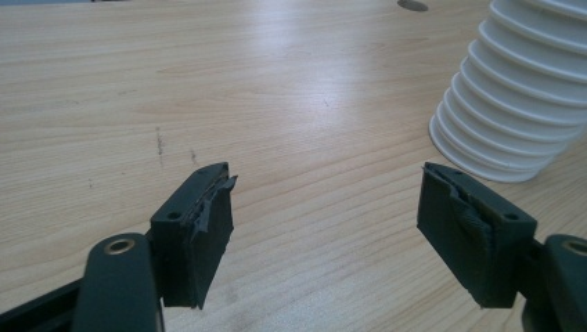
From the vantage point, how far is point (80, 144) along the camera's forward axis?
0.21 meters

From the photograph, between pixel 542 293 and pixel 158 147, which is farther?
pixel 158 147

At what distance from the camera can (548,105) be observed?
17.3 cm

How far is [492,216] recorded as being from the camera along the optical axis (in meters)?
0.07

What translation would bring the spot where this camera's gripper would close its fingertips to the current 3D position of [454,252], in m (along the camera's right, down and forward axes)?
(0.035, 0.022, -0.029)

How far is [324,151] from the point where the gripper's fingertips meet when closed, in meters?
0.12

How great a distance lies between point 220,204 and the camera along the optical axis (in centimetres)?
8.6

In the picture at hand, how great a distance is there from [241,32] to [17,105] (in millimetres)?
221

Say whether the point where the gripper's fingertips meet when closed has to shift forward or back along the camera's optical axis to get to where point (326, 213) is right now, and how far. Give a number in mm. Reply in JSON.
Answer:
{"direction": "forward", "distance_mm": 76}

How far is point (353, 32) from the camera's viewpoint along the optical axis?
37.6cm

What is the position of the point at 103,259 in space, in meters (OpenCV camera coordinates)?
(-0.039, 0.019, 0.061)

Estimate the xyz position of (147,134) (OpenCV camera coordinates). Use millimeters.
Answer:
(-107, -23, 219)

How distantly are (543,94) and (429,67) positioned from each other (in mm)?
177

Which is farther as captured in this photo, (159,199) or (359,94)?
(359,94)

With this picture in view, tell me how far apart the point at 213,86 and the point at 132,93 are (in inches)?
2.65

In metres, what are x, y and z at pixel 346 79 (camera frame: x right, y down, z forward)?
(0.052, -0.086, 0.298)

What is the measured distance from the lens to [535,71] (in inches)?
6.57

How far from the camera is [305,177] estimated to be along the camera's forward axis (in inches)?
8.10

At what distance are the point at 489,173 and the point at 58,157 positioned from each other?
29.8cm

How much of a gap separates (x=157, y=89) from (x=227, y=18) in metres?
0.16

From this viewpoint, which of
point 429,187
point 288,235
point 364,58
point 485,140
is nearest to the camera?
point 429,187

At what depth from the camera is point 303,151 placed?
0.732 ft

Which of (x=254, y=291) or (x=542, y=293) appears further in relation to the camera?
(x=254, y=291)

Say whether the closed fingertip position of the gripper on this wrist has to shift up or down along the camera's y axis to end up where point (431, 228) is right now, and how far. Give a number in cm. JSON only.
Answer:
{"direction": "down", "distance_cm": 1.8}

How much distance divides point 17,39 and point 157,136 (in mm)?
211

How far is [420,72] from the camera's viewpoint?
1.057 ft

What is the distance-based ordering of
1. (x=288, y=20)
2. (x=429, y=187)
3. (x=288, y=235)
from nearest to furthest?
(x=429, y=187), (x=288, y=235), (x=288, y=20)
